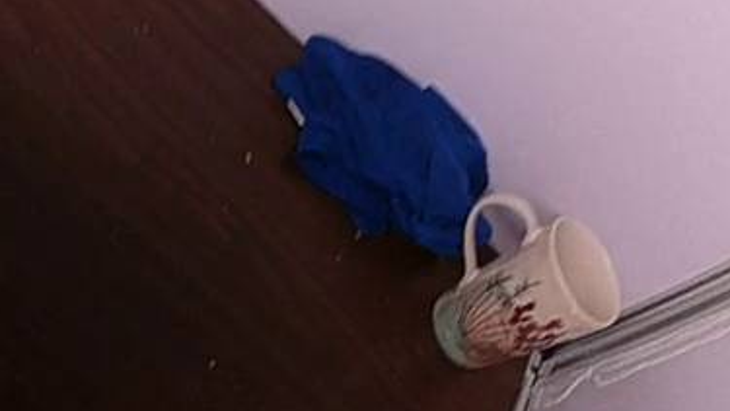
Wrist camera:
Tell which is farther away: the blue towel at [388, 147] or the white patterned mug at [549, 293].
The blue towel sits farther back.
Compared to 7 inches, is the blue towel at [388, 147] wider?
No.
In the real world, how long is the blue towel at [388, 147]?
20.2 centimeters.
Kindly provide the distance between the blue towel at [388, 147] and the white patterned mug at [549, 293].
Around 18.0 centimeters.
